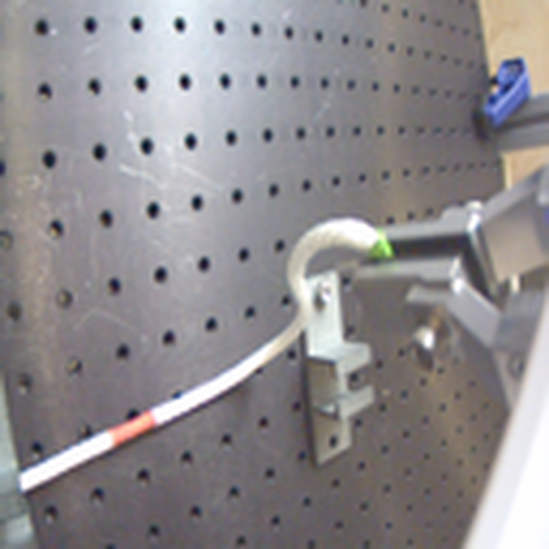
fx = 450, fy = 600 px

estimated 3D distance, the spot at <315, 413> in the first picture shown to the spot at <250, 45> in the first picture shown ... 171 millimeters
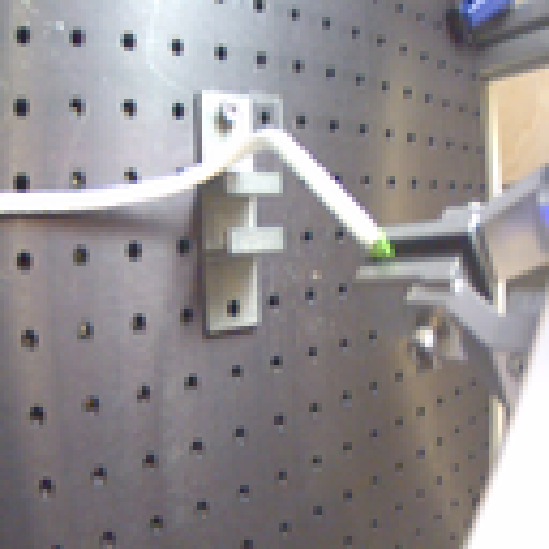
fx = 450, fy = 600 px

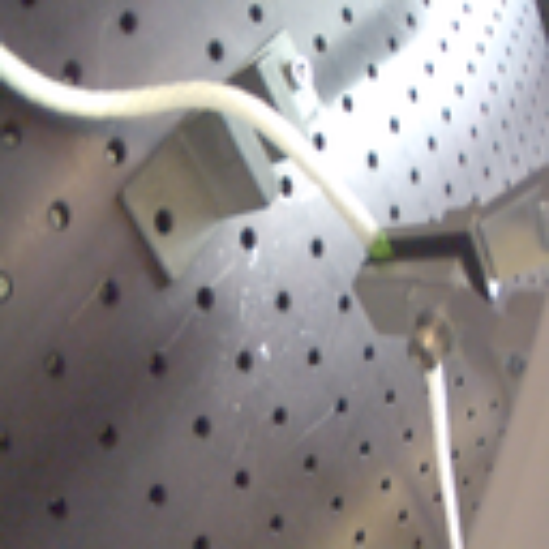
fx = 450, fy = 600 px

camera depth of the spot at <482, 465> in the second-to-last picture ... 374 millimeters
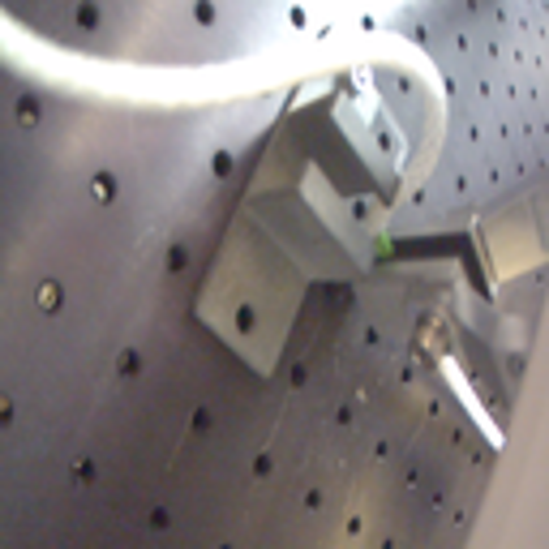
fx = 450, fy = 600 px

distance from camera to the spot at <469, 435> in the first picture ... 386 millimeters
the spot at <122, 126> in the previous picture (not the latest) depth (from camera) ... 139 millimeters
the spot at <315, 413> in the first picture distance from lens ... 272 millimeters
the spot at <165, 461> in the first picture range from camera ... 220 millimeters
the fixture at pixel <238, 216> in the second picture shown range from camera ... 220 millimeters
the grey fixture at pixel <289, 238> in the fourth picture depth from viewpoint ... 127 millimeters
